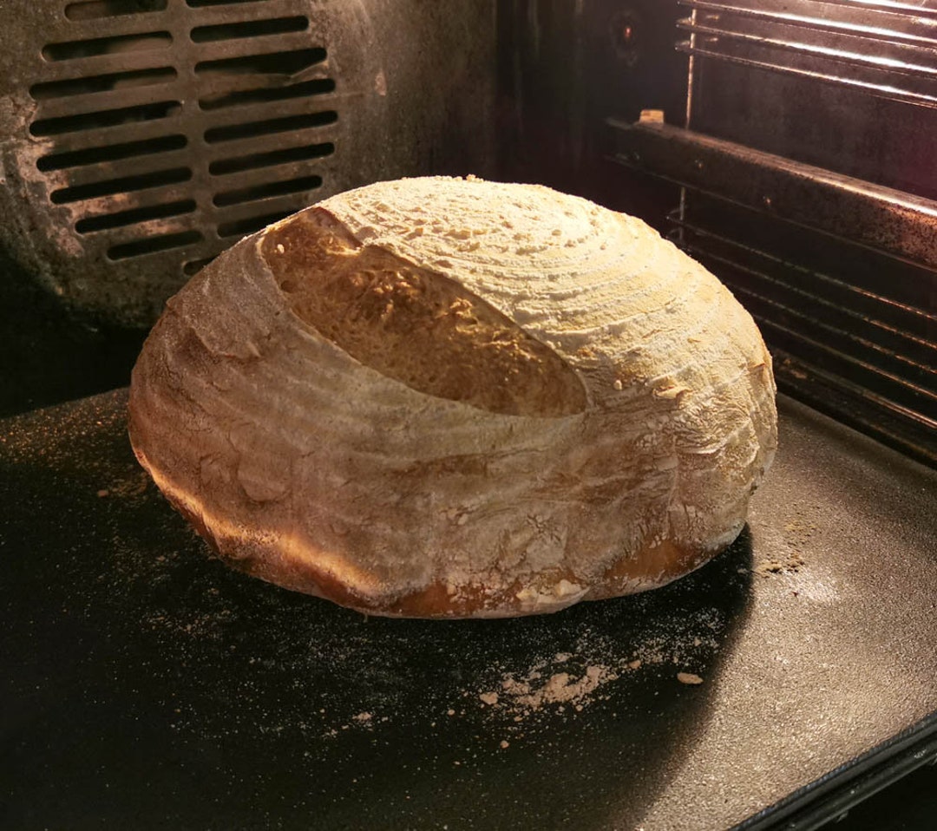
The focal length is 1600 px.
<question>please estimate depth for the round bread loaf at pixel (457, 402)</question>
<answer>58.2 cm</answer>
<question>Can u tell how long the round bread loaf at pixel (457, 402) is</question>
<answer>24.0 cm</answer>
